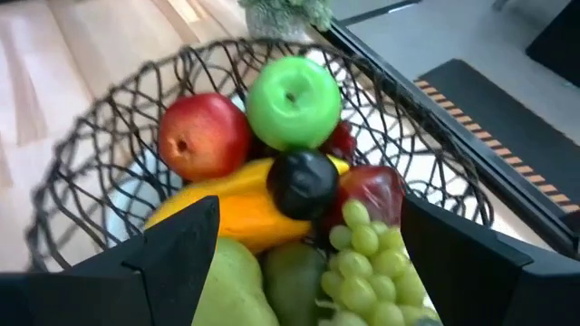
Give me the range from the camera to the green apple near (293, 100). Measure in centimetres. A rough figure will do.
24
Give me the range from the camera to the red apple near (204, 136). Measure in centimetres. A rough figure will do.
23
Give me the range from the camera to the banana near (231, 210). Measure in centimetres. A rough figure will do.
24
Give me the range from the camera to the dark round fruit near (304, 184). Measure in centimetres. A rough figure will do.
22
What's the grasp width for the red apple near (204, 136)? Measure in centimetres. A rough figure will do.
7
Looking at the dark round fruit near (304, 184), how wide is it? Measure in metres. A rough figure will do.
0.05
